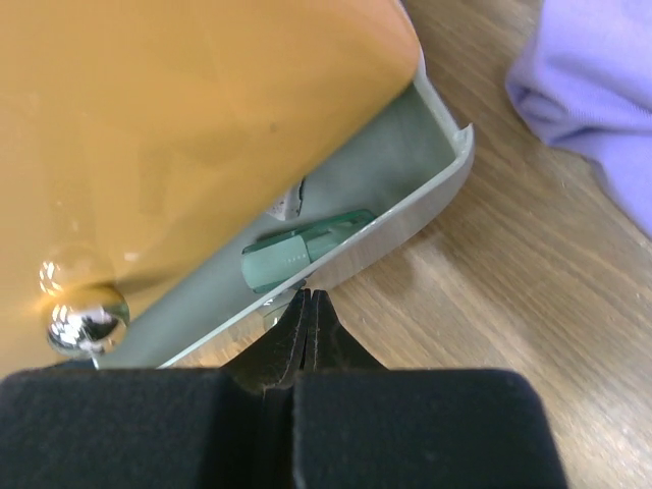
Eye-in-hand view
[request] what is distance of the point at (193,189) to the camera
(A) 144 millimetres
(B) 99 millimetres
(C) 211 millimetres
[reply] (B) 99 millimetres
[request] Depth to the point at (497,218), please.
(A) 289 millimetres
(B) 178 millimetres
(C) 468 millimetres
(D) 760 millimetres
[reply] (B) 178 millimetres
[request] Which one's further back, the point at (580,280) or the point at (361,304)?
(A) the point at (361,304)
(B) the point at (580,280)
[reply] (A) the point at (361,304)
